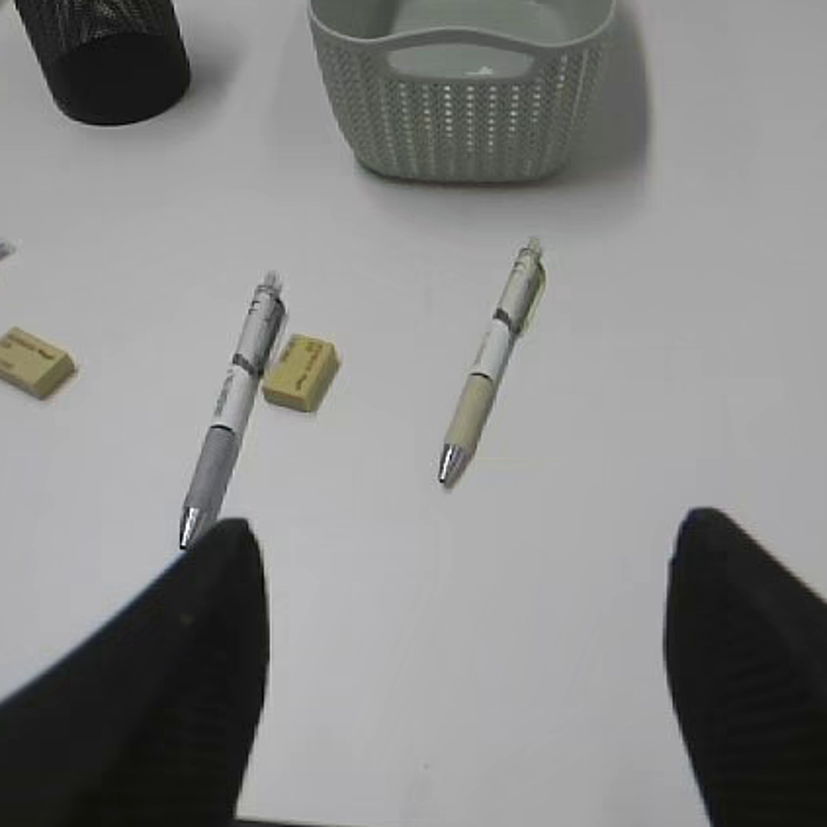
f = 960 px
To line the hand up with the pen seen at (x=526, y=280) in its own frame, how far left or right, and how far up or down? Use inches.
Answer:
right 1.2 inches; down 2.6 inches
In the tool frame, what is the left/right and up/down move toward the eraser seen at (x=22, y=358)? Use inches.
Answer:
left 7.4 inches; down 3.4 inches
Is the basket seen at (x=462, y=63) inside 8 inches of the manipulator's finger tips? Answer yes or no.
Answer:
no
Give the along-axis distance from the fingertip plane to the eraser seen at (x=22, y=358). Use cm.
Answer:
29.0 centimeters
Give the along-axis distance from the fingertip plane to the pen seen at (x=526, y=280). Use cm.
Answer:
32.8 centimeters
